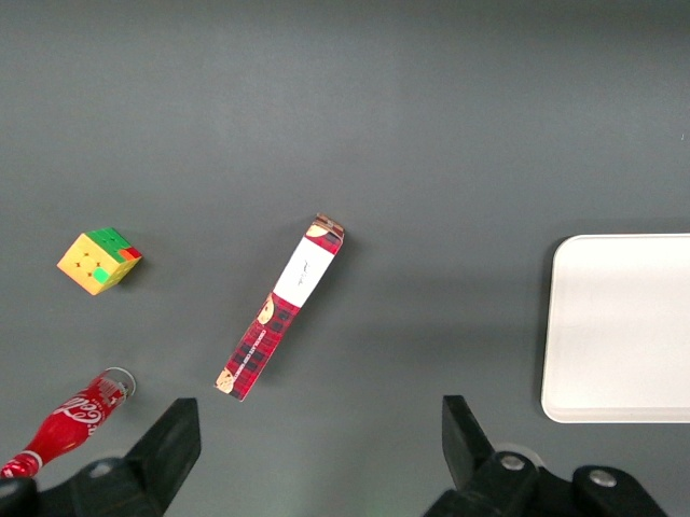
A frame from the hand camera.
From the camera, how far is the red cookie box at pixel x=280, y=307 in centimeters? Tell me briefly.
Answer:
Roughly 46.8 cm from the viewpoint.
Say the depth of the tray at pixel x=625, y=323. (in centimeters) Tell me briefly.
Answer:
55.7 cm.
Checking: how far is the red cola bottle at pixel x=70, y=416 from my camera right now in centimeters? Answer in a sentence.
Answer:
The red cola bottle at pixel x=70, y=416 sits about 46.7 cm away.
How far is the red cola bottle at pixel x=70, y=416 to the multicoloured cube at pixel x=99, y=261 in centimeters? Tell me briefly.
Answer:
Somewhere around 17.8 cm.
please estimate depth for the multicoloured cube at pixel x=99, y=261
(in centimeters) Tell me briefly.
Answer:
Looks like 49.4 cm.
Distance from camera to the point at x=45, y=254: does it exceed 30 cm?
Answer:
Yes
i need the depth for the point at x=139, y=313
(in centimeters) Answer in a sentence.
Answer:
It's 56.5 cm away.
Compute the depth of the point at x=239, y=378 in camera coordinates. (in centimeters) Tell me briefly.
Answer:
Close to 48.9 cm.
